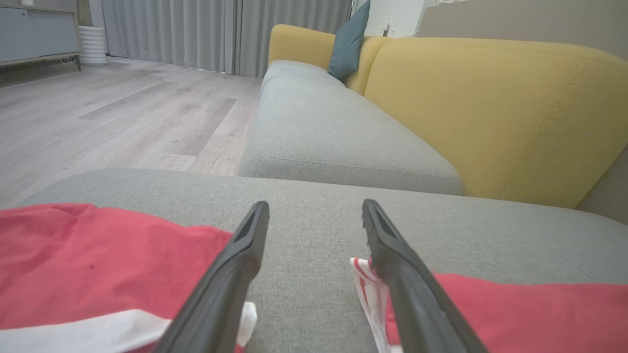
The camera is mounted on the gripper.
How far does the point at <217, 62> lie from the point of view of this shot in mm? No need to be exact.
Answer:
3143 mm
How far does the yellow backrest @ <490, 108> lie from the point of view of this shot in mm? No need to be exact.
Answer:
601 mm
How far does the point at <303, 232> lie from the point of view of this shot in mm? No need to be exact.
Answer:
253 mm
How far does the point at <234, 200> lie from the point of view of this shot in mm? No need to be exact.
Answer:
292 mm
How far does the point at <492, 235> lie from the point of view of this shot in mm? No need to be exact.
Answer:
305 mm
